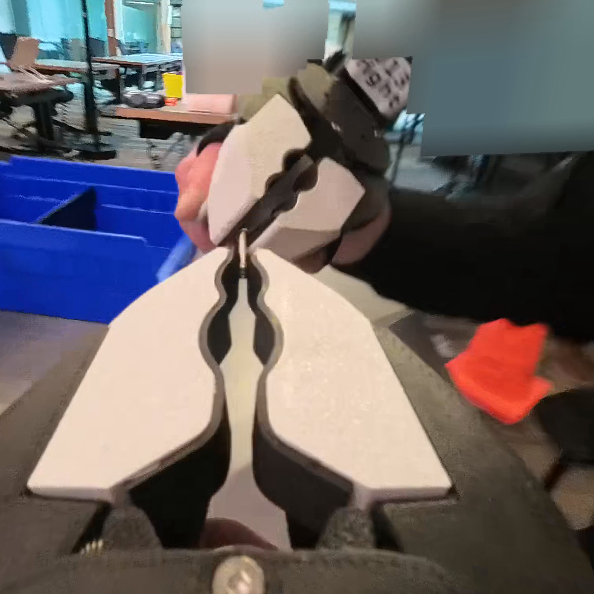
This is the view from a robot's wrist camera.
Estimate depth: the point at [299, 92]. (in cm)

21.1

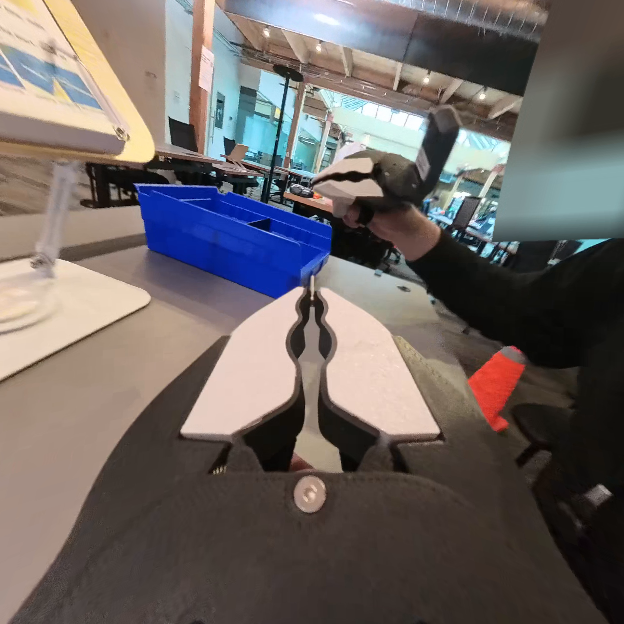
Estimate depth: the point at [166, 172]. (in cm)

298.8

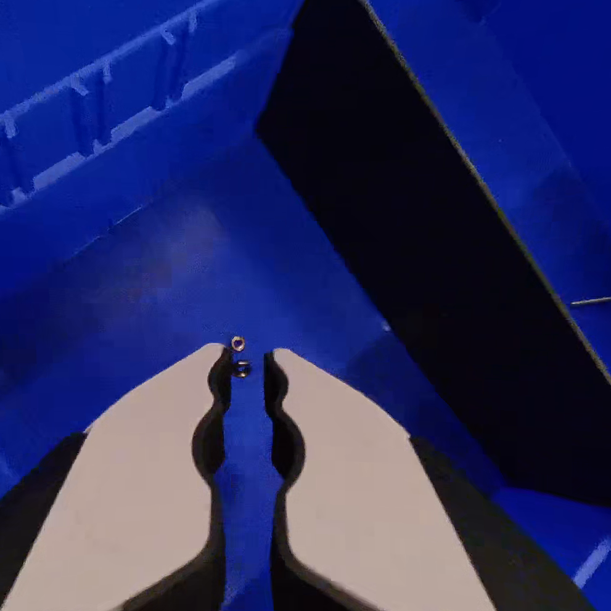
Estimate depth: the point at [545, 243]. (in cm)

25.8

